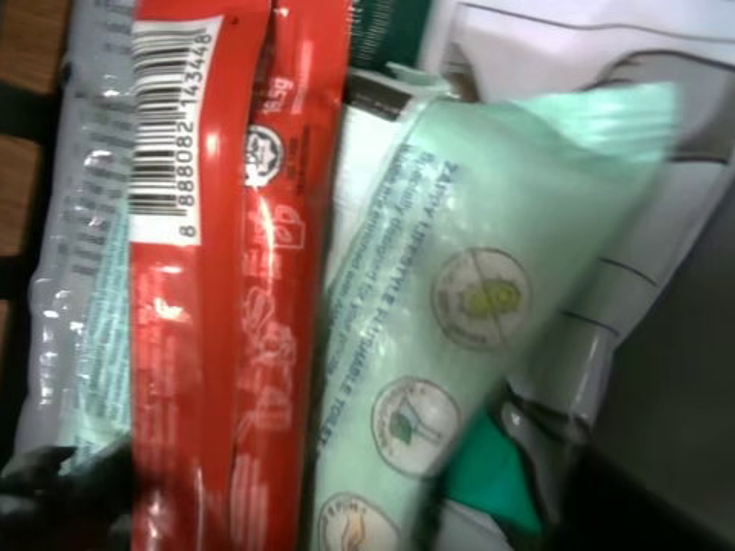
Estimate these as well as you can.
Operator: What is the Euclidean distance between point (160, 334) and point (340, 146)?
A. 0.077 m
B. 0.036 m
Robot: B.
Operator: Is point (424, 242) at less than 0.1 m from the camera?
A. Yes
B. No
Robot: A.
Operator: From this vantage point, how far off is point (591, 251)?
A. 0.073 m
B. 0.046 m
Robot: A.
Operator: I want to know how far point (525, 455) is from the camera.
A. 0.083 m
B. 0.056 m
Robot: A.
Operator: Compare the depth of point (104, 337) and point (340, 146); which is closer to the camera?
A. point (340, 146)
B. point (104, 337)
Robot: A.
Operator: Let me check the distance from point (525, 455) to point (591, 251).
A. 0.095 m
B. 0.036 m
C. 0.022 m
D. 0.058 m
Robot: B.
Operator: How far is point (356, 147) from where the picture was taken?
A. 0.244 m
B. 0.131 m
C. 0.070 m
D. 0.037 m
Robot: C.
